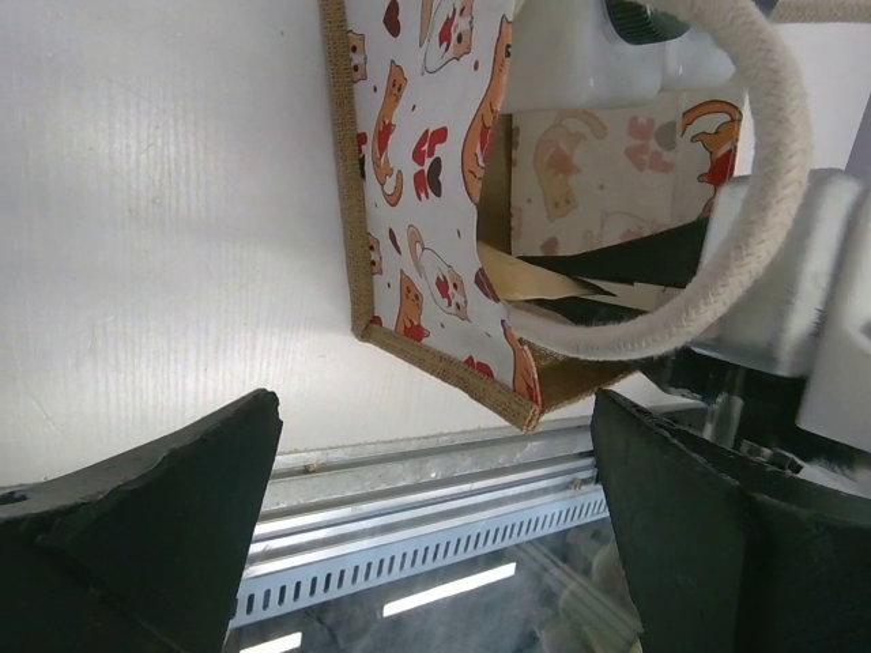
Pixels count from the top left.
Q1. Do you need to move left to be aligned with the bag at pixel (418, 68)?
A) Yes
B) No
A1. A) Yes

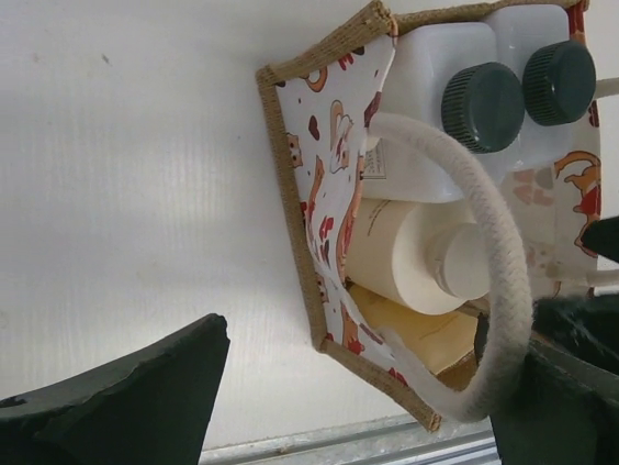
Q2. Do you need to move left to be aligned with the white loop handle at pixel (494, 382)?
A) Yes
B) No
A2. B) No

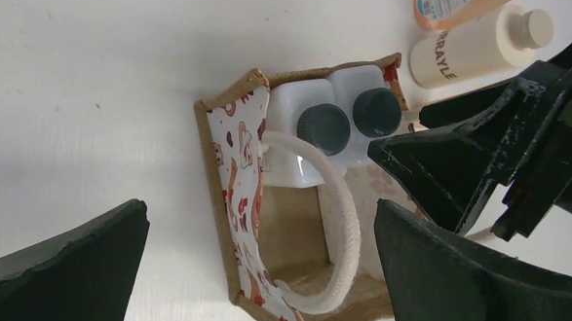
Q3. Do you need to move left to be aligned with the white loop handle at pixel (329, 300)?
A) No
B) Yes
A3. A) No

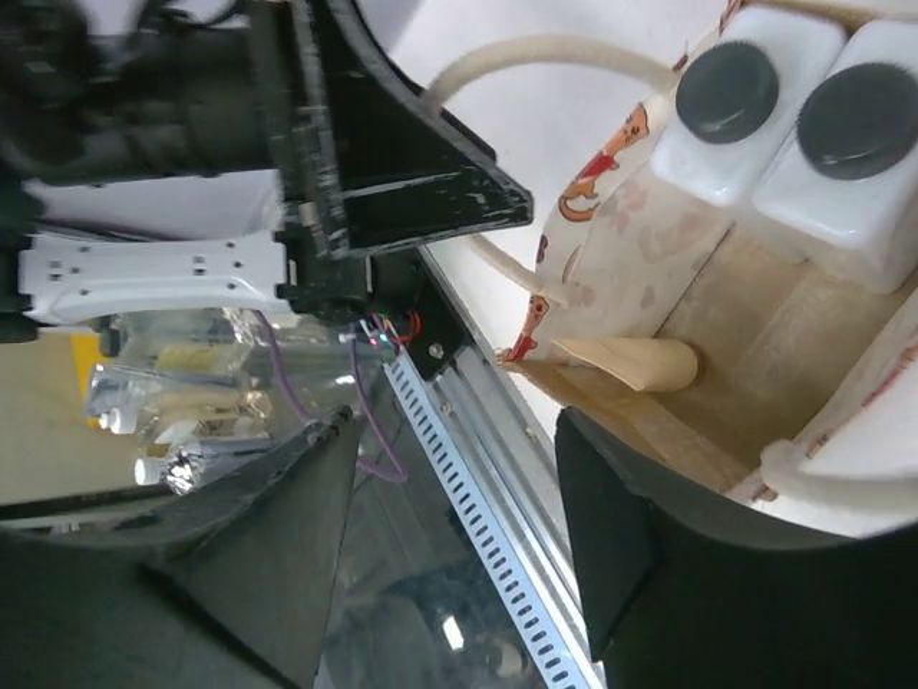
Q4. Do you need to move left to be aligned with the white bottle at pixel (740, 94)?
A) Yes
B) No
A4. B) No

